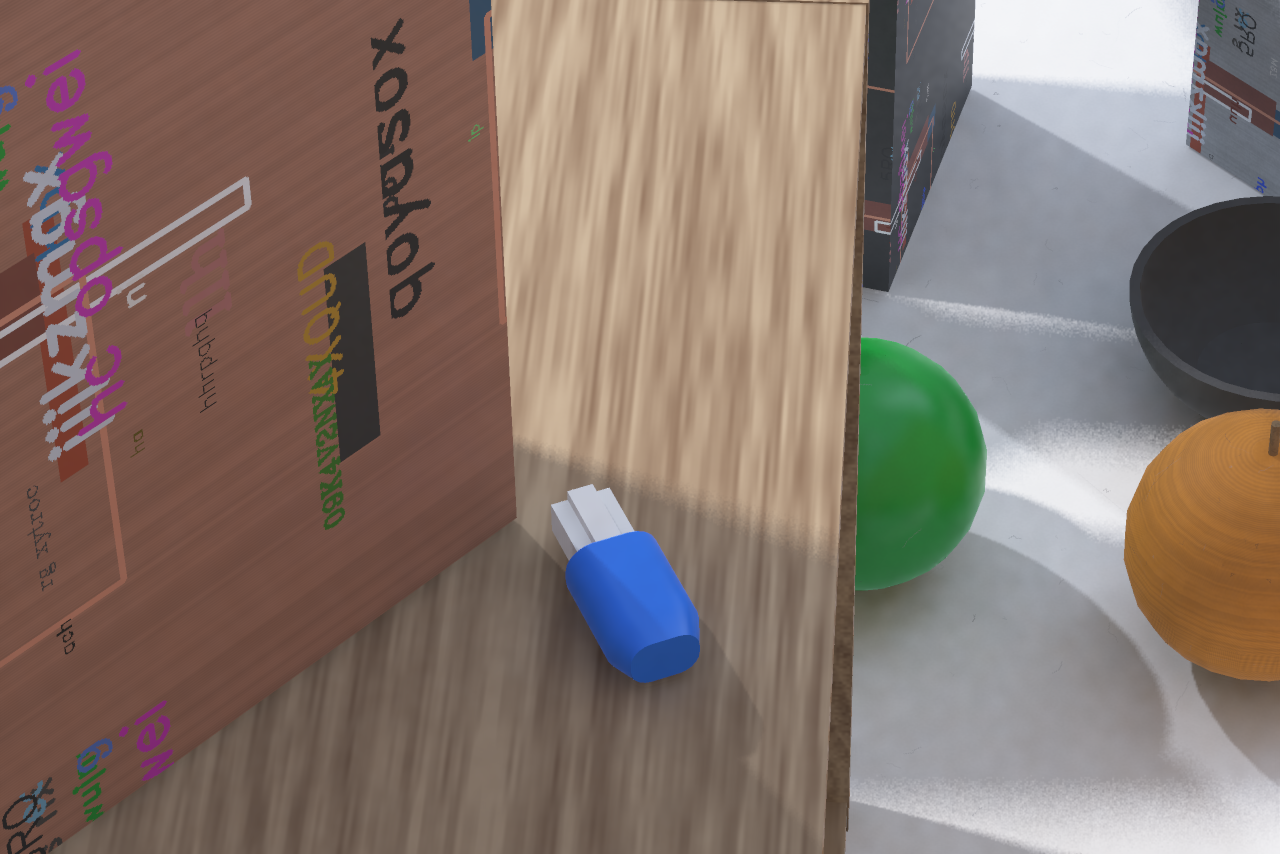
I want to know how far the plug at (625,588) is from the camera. 31.1 inches
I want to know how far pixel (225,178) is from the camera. 27.9 inches
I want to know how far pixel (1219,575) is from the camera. 43.7 inches
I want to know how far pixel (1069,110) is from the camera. 52.0 inches
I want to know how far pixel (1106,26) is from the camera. 53.1 inches
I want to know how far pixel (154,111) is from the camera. 27.0 inches
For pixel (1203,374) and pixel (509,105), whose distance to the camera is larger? pixel (1203,374)
